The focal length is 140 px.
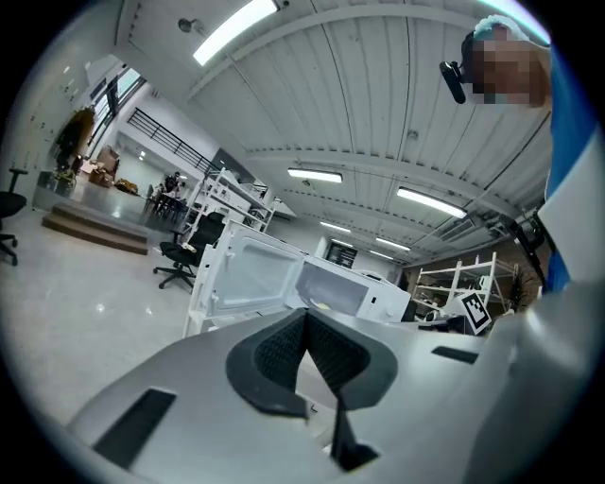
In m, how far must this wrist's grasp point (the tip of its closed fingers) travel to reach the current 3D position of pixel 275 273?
0.387

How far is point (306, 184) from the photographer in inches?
129.96

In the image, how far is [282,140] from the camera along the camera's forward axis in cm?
250.7

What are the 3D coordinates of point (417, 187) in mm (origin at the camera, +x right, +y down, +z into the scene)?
(2032, -932, 2066)

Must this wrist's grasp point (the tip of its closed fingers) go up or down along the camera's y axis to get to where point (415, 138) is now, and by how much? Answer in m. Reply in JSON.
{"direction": "up", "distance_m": 1.369}

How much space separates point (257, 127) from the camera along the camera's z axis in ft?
7.531

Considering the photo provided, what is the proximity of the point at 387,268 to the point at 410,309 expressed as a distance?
2.692 m

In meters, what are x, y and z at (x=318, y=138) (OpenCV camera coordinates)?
(0.255, -1.749, 2.153)

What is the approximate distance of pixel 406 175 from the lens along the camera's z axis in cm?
182.2

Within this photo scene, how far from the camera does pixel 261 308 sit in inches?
17.70

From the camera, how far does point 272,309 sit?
0.502m

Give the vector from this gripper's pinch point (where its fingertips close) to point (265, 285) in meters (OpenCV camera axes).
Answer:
(-0.133, 0.098, 0.337)

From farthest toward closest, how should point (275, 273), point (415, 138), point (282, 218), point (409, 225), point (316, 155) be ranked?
point (282, 218), point (409, 225), point (316, 155), point (415, 138), point (275, 273)

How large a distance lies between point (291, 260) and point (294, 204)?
14.726ft

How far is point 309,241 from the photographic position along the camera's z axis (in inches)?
185.58

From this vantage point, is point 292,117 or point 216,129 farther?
point 216,129

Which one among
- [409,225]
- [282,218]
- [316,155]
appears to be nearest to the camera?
[316,155]

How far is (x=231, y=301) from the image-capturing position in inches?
13.41

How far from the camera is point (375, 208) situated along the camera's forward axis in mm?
3543

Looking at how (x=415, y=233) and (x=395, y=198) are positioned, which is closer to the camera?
(x=395, y=198)

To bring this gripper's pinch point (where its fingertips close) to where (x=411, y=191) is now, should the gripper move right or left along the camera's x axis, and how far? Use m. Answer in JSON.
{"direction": "right", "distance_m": 1.670}

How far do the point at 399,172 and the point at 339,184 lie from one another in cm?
154.7

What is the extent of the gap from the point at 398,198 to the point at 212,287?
11.245 feet

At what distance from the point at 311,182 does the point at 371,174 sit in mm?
1685

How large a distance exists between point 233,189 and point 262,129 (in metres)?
1.439

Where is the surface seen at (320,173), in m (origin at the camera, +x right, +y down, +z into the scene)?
(0.332, -1.255, 2.541)

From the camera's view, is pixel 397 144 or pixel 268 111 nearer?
pixel 397 144
